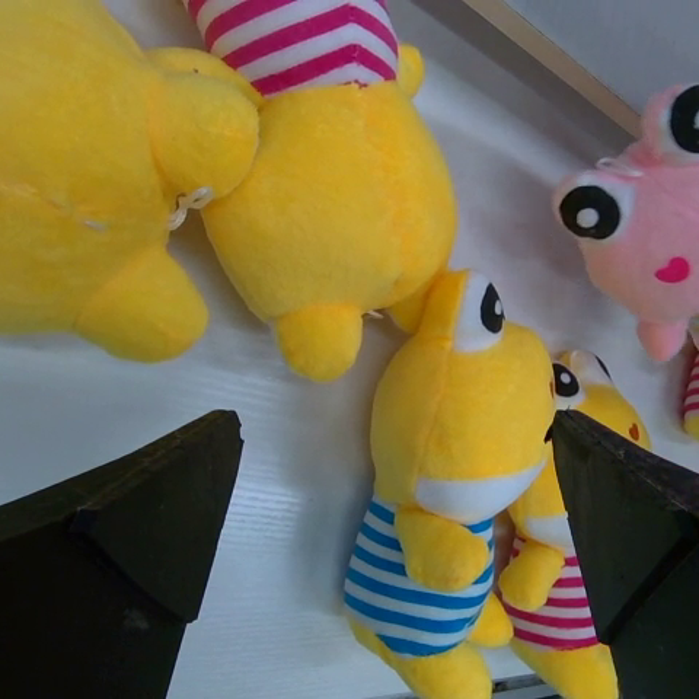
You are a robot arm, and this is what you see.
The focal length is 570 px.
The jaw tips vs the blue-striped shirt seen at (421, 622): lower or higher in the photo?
Higher.
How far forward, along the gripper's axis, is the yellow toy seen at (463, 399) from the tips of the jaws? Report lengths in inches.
2.3 in.
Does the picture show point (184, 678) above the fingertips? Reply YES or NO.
NO.
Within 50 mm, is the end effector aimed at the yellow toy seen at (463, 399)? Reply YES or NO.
NO
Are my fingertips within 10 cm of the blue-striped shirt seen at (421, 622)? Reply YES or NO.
NO
